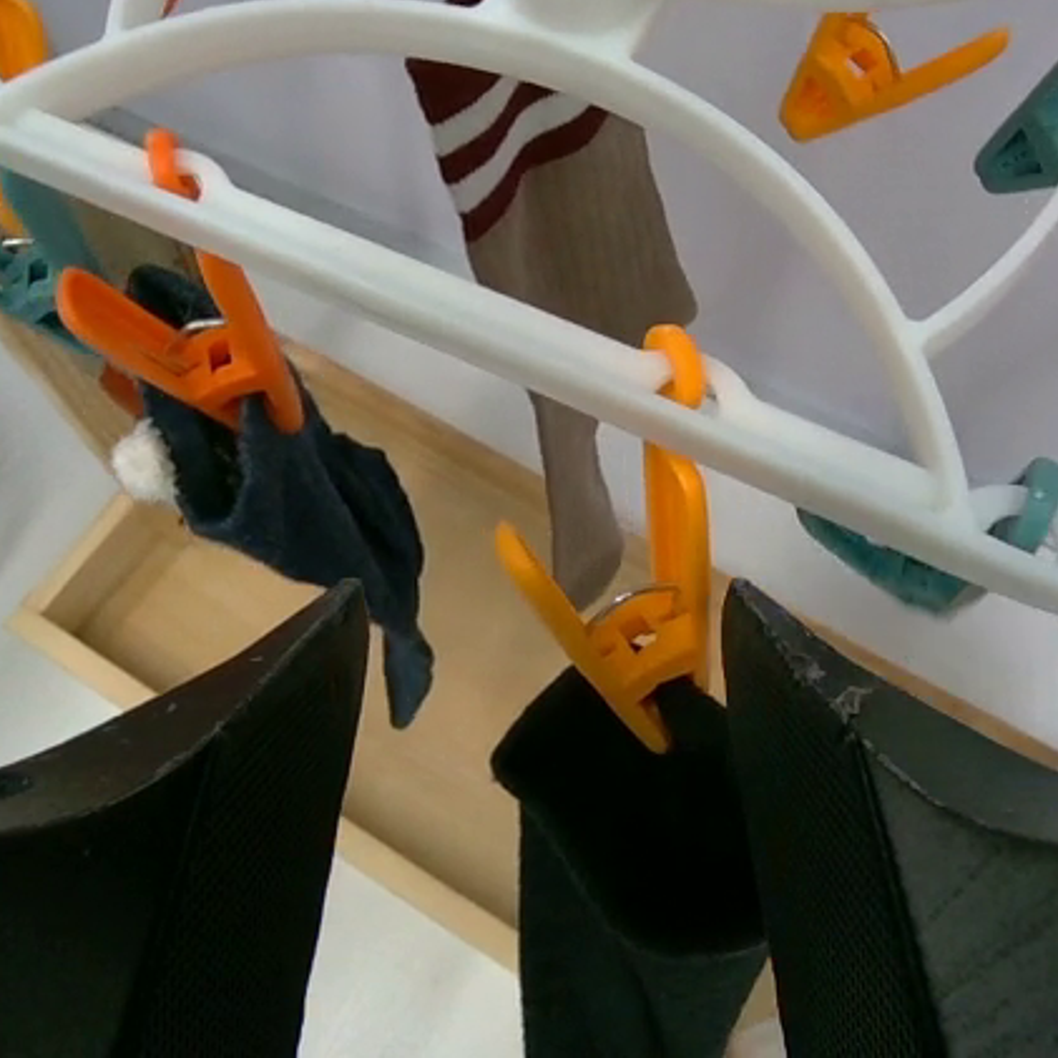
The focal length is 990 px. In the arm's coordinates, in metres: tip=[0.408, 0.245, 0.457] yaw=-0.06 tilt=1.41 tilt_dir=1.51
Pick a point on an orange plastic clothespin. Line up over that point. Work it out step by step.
Orange plastic clothespin: at (647, 642)
Spot straight below the gripper: (520, 919)
Offset right in the image: about 0.018 m
Offset up in the image: about -0.002 m
Image right, in the arm's axes = (cos(yaw), sin(yaw)) = (cos(-0.06), sin(-0.06)) = (0.998, -0.060)
Image up, in the arm's axes = (-sin(yaw), cos(yaw)) = (0.060, 0.998)
Move = offset right * image right + offset up * image up = 0.018 * (0.998, -0.060) + (-0.002) * (0.060, 0.998) = (0.018, -0.003) m
Goal = tip + move = (0.408, 0.245) + (0.018, -0.003) = (0.426, 0.242) m
Length of the move = sqrt(0.018^2 + (-0.003)^2) = 0.018 m
Lined up to begin with (within 0.02 m)? 0.018 < 0.02, so yes
